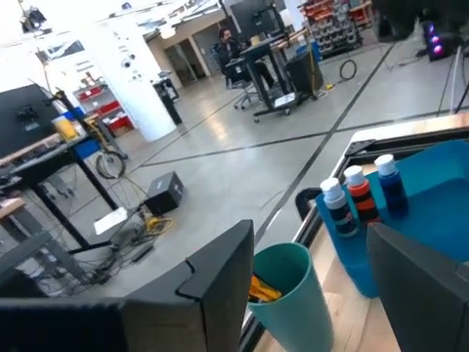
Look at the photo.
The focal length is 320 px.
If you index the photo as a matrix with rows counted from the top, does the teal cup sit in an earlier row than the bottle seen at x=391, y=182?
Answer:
no
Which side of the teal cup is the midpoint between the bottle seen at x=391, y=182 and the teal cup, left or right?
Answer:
right
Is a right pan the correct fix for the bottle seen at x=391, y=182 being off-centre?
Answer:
yes
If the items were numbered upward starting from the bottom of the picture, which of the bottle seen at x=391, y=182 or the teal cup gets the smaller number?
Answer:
the teal cup
